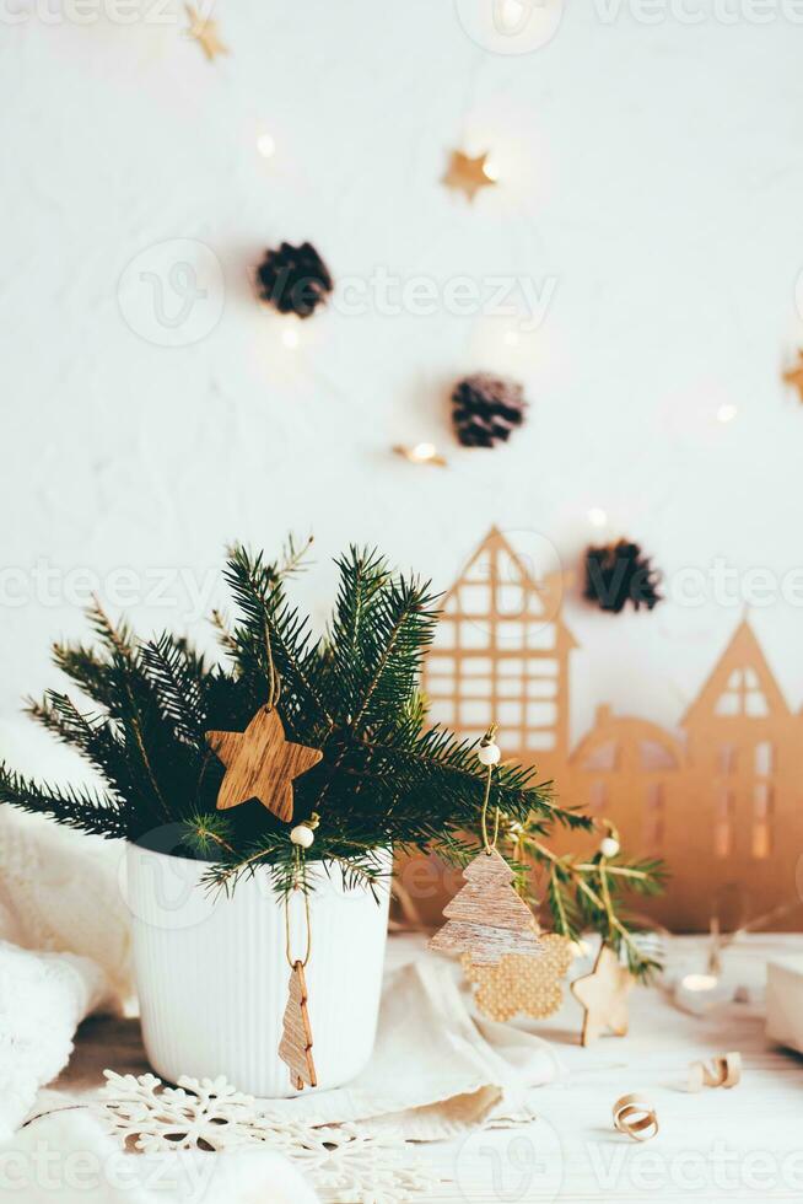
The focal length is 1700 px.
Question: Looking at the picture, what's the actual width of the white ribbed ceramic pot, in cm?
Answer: about 12.6 cm

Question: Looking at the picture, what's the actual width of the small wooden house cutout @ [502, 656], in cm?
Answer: about 10.2 cm

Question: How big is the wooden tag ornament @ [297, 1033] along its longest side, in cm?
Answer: about 6.1 cm

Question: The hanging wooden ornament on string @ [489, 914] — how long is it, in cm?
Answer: about 13.6 cm

